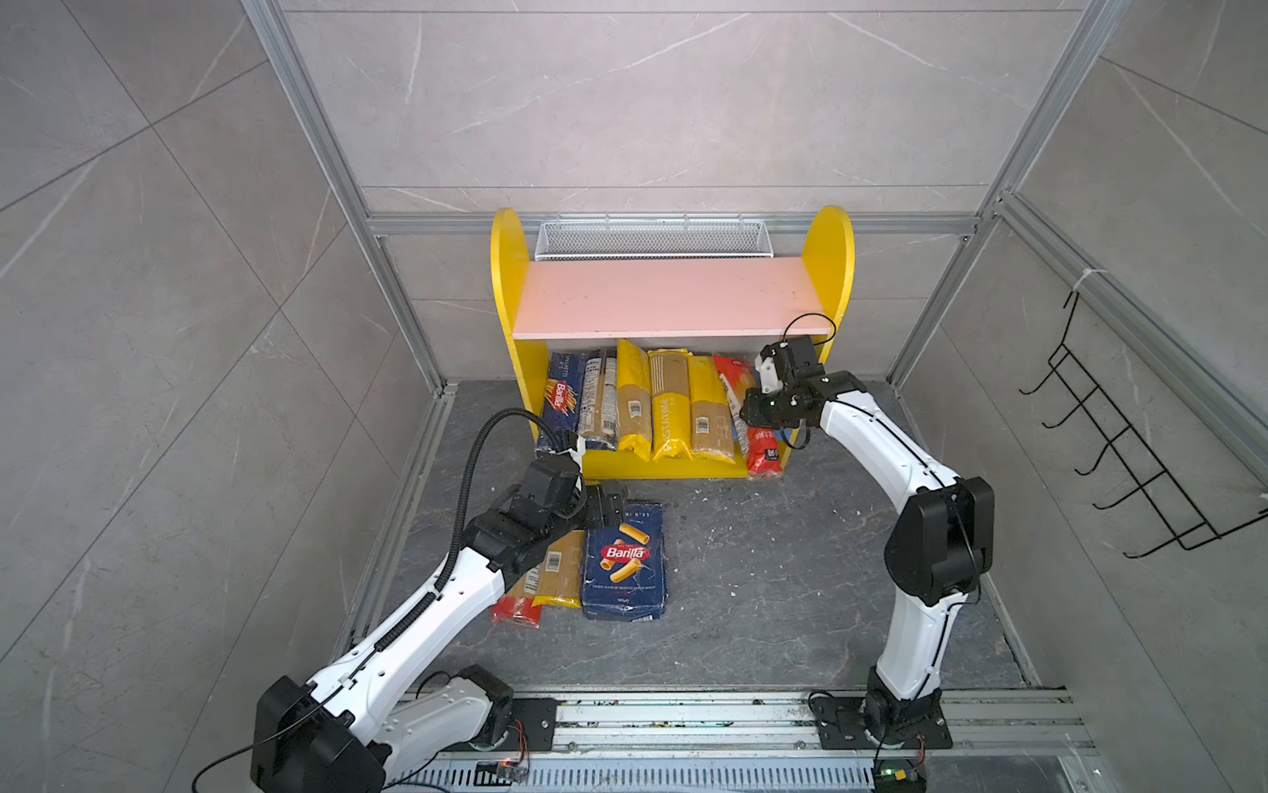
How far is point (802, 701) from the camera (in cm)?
78.0
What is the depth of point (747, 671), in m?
0.80
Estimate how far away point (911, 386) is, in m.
1.25
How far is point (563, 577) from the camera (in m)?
0.87
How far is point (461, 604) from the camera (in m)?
0.48
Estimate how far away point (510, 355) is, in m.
0.76
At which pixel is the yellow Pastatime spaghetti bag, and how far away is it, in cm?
(671, 370), 102.3 cm
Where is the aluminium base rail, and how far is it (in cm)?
(600, 731), 76.0 cm
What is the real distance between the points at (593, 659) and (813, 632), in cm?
38.7
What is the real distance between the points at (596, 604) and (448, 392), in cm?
71.4
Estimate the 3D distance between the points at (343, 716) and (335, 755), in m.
0.03
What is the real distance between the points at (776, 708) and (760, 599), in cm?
17.4
